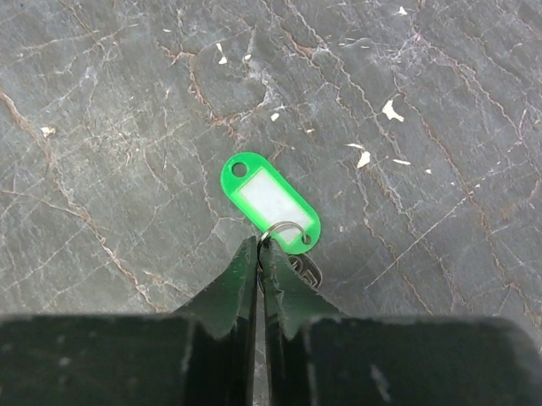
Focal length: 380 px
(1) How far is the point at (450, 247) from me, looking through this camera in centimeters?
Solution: 17.0 cm
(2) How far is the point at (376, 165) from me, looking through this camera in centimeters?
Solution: 16.6 cm
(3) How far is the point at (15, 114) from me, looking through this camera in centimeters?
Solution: 14.4 cm
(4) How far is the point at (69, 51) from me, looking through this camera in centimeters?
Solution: 14.8 cm
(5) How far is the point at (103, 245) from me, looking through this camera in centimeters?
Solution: 14.7 cm
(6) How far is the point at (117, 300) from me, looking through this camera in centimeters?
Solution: 14.7 cm
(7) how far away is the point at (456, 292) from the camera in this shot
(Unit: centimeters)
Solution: 16.9 cm
